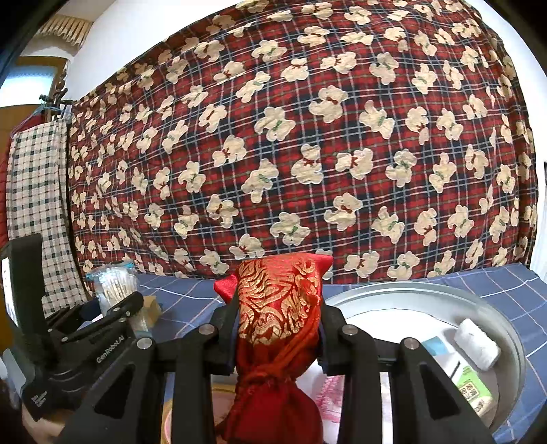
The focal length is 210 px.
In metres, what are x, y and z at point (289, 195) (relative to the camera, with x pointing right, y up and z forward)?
(0.026, 0.075, 0.395)

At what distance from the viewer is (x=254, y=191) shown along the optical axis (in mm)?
404

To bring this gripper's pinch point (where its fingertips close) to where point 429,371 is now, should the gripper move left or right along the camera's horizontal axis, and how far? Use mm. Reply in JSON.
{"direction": "right", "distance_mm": 52}

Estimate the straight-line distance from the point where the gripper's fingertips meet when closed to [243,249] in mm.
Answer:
327

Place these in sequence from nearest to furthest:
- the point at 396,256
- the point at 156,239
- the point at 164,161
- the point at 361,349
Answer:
the point at 361,349
the point at 396,256
the point at 164,161
the point at 156,239

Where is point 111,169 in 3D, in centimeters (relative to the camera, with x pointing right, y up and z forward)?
(-52.7, 21.1, 49.6)

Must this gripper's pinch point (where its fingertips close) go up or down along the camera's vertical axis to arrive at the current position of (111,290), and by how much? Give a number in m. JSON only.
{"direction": "down", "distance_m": 0.023}

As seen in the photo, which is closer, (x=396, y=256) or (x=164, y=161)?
(x=396, y=256)

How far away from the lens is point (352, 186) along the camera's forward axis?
1.203 feet

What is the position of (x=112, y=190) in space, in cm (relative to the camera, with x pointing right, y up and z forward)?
(-51.2, 14.0, 50.1)

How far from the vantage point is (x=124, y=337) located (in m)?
0.114

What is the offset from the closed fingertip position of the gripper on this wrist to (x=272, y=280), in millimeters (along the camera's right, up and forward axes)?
(-3, 15, -31)

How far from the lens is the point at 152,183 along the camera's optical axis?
45.7 cm

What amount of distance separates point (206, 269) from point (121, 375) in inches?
18.63

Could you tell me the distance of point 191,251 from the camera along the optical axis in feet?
1.603

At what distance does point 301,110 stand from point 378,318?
376 mm

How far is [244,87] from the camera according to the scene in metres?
0.361

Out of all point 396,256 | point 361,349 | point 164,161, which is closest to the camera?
point 361,349

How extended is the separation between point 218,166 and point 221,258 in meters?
0.207

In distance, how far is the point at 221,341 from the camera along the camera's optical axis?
7.4cm

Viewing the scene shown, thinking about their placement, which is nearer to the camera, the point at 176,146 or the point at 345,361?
the point at 345,361

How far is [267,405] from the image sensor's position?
5.6 centimetres

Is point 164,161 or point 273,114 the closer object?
point 273,114

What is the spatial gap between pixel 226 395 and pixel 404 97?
1.741ft

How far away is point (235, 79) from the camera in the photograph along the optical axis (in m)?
0.367

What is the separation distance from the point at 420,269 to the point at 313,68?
47.9 cm

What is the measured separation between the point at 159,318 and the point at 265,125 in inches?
16.81
